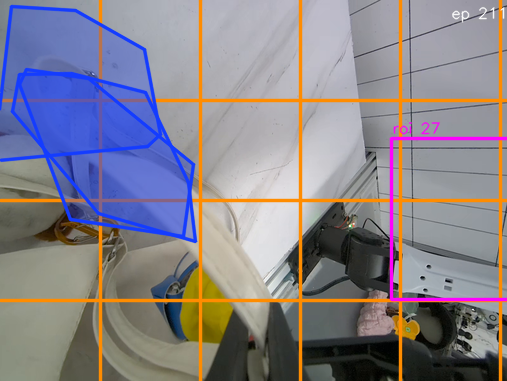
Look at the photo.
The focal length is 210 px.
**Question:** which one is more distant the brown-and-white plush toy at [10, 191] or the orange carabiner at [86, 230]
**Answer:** the orange carabiner

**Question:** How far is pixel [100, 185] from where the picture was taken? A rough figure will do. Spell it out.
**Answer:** two hundred three millimetres

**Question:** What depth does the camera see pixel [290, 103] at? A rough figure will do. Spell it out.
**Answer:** three hundred fifty-five millimetres

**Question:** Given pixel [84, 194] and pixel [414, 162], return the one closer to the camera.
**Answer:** pixel [84, 194]

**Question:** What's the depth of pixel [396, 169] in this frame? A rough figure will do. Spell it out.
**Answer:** five hundred sixty-nine millimetres

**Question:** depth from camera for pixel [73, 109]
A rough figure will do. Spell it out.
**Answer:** one hundred seventy-eight millimetres

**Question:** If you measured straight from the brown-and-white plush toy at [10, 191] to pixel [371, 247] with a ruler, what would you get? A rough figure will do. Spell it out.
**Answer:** four hundred thirteen millimetres

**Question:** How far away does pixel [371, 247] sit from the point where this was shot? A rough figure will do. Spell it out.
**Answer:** three hundred forty-seven millimetres

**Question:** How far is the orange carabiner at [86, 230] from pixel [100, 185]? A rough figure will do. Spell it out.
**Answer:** forty-four millimetres

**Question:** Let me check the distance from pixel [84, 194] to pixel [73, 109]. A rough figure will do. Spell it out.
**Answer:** sixty-eight millimetres

